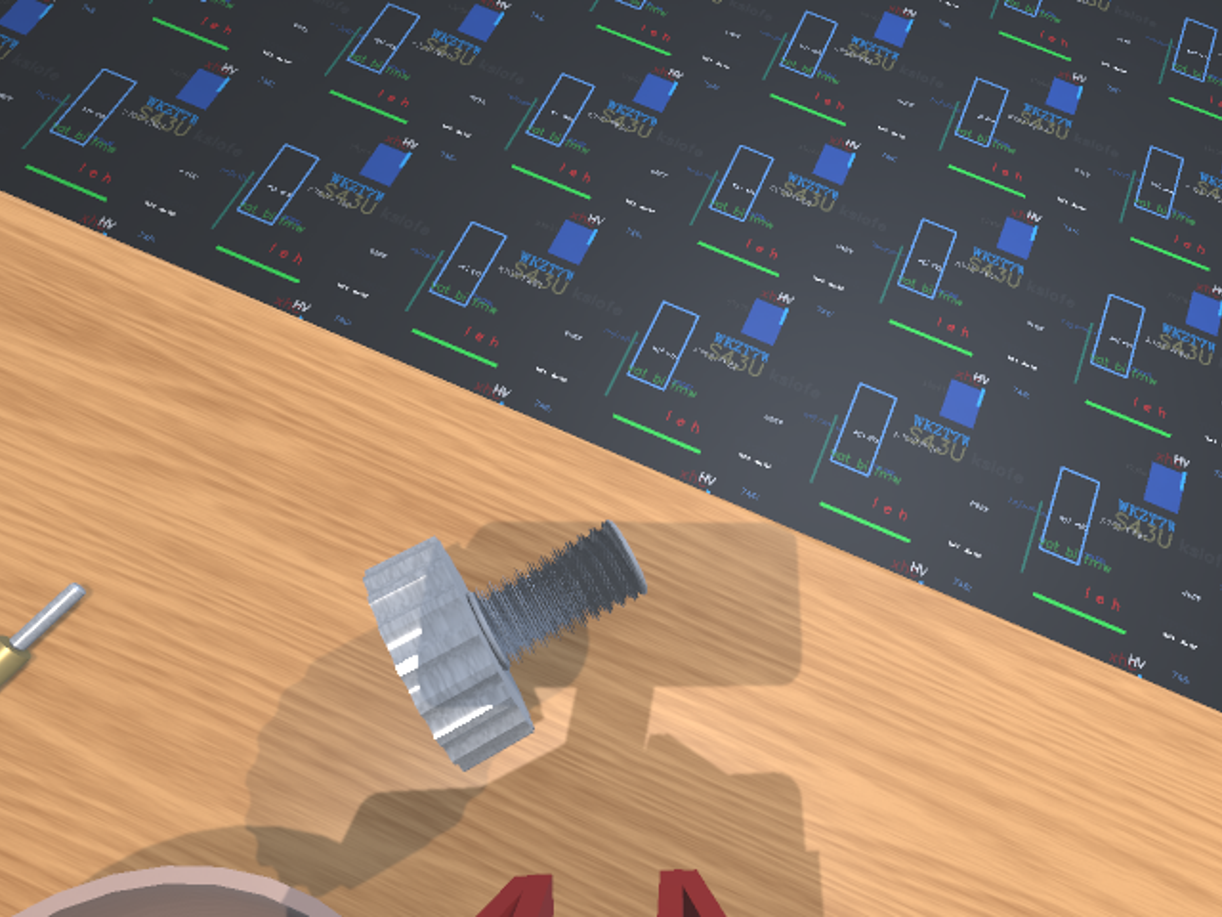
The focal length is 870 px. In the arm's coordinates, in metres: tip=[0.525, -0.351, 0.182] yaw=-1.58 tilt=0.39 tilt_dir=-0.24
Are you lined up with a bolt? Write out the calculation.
Bolt: pixel (510, 619)
Spot straight below the gripper: (607, 824)
Gap right in the picture ≈ -0.021 m
Gap up in the picture ≈ 0.044 m
Picture right, in the arm's axes = (cos(yaw), sin(yaw)) = (cos(-1.58), sin(-1.58)) = (-0.009, -1.000)
Picture up, in the arm's axes = (-sin(yaw), cos(yaw)) = (1.000, -0.009)
Move = gap right * picture right + gap up * picture up = -0.021 * (-0.009, -1.000) + 0.044 * (1.000, -0.009) = (0.044, 0.021) m
New position = tip + move = (0.525, -0.351) + (0.044, 0.021) = (0.569, -0.330) m
Length of the move = sqrt(0.044^2 + 0.021^2) = 0.049 m
Lined up (within 0.02 m)? 0.049 >= 0.02, so no
